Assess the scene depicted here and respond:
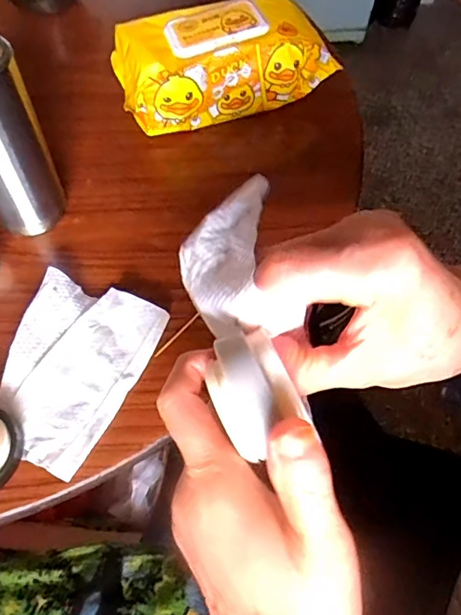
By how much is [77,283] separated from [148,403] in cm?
12.2

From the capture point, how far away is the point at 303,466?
0.172 metres

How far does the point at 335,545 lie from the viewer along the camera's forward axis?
0.584 ft

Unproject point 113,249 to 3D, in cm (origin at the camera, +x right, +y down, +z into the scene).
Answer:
(-10.5, -5.1, 43.0)

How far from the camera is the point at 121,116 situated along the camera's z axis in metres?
0.509

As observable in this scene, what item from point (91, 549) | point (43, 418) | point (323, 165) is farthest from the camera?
point (91, 549)

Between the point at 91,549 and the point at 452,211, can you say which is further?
the point at 452,211

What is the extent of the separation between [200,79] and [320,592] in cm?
43.8

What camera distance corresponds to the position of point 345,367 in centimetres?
22.3

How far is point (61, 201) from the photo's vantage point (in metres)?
0.445

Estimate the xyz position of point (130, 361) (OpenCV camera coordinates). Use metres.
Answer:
(-0.077, 0.042, 0.364)

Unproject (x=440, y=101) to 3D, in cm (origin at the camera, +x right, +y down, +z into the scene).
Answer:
(71.3, -69.6, 171.5)

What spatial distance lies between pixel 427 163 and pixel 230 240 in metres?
1.540

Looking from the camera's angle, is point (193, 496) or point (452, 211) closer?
point (193, 496)

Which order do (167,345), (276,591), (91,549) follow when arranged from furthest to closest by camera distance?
(91,549)
(167,345)
(276,591)

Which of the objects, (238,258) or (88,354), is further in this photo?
(88,354)

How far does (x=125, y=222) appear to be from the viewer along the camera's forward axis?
0.446 meters

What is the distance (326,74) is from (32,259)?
0.350 meters

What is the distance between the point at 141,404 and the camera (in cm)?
35.7

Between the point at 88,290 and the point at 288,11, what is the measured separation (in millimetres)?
352

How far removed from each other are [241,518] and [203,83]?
41.1cm

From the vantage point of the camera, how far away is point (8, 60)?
345 millimetres

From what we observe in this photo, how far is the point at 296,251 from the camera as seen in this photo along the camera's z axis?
208mm
